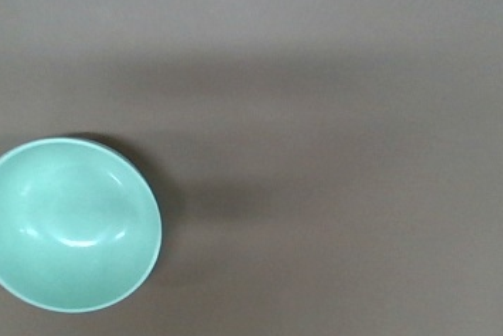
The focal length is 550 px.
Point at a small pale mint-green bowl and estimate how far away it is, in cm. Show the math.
Location: (65, 220)
Endpoints: (65, 138), (65, 311)
Span in pixels = 311 - 138 = 173 px
Physical span ≈ 13.2 cm
Depth = focal length × physical span / span in pixels = 550 × 13.2 / 173 = 42.0 cm
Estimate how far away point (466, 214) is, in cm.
44.7
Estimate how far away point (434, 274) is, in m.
0.46
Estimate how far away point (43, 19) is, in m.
0.39
